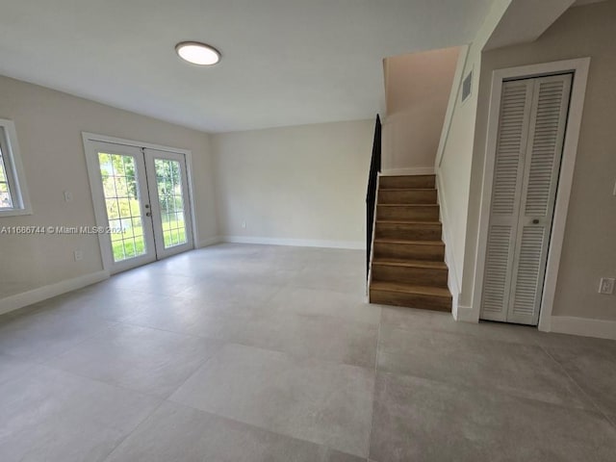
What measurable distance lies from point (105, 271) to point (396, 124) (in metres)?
5.11

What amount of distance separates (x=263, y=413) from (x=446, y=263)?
231cm

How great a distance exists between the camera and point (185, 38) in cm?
205

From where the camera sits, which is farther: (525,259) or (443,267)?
(443,267)

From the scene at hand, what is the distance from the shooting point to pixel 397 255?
3047 mm

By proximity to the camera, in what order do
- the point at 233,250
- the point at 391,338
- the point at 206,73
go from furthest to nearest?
1. the point at 233,250
2. the point at 206,73
3. the point at 391,338

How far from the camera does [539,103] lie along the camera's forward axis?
196cm

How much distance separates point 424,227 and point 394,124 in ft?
7.41

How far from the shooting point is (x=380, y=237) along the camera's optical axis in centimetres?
324

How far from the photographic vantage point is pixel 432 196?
344cm

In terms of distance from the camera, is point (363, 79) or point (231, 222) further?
point (231, 222)

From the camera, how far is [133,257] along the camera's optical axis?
418 cm

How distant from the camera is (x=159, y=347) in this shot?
2.08 meters

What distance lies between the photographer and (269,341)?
2139mm

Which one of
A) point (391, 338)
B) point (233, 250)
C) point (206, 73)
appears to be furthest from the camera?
point (233, 250)

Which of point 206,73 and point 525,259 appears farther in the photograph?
point 206,73

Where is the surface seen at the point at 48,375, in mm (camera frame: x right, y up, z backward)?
(-1802, -1007, -1780)

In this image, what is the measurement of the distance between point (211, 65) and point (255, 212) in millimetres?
3384

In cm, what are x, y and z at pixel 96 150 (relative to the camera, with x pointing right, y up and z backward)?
(-292, 111, -354)

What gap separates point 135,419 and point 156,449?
0.28m

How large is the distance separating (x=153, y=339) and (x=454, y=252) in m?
2.92

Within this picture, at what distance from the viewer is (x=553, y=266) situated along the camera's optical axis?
2092 millimetres

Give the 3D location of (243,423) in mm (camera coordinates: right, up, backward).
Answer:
(-349, -1052, -1396)
